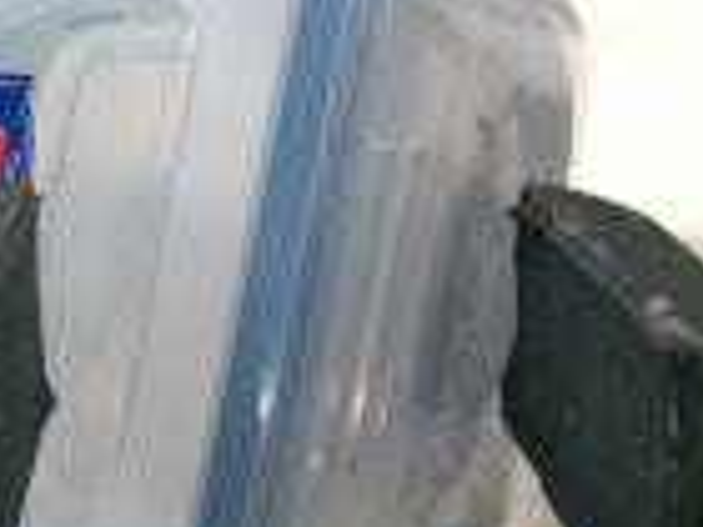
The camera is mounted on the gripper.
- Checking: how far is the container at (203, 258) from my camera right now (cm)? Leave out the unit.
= 9.3
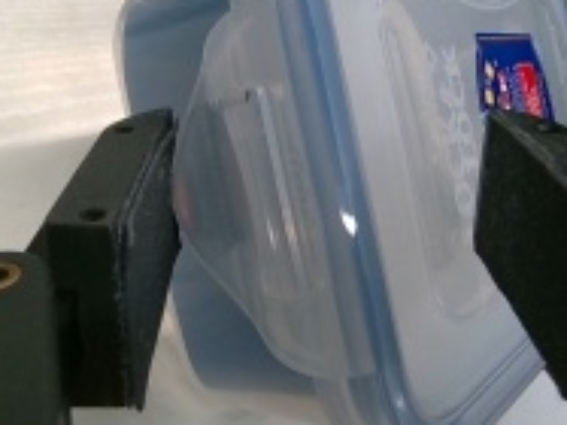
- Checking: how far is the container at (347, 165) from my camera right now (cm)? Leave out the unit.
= 9.5
